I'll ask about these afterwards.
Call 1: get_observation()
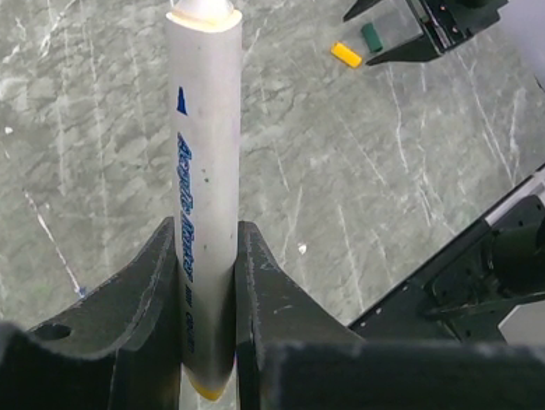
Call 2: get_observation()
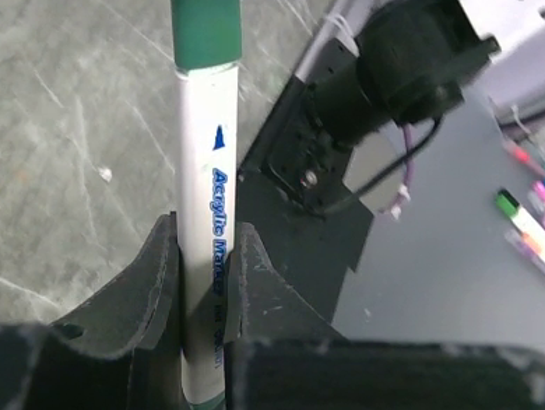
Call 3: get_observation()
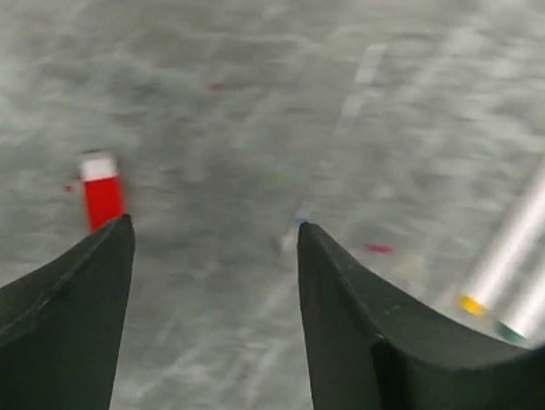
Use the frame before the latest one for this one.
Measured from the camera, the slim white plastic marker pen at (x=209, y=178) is one hundred nine millimetres away.
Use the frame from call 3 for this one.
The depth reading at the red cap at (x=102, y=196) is one hundred ninety-five millimetres.
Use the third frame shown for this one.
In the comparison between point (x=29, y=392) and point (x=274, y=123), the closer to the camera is point (x=29, y=392).
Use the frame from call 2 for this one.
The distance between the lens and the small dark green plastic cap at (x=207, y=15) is ninety-three millimetres.
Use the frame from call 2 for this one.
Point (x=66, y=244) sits three hundred three millimetres from the camera.
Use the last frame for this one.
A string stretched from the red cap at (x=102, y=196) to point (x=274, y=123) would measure seventy-five millimetres.
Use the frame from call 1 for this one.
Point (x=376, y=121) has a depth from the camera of five hundred forty millimetres.
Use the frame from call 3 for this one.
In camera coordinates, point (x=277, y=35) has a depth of two hundred eleven millimetres.
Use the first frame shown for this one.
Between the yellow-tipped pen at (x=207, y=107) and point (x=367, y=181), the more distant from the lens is point (x=367, y=181).
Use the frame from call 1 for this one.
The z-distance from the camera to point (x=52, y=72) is three hundred ninety-eight millimetres.
